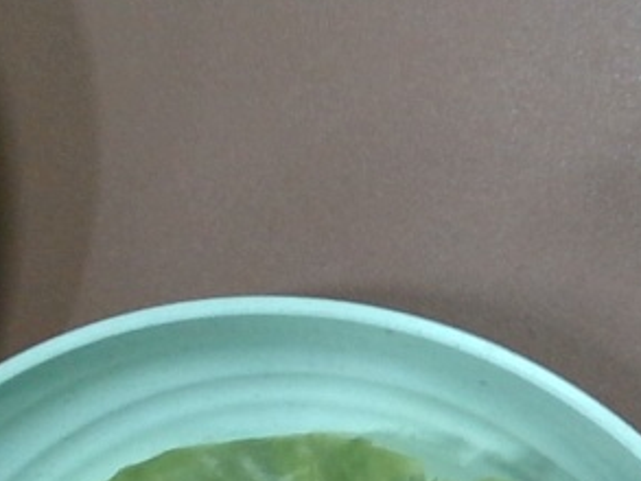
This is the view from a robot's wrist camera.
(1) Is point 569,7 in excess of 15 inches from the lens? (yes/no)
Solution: no
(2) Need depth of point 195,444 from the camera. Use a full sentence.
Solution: The scene depth at point 195,444 is 6.4 inches.
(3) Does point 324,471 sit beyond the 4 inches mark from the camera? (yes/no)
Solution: yes
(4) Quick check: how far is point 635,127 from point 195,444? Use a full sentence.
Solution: The direct distance between point 635,127 and point 195,444 works out to 4.1 inches.
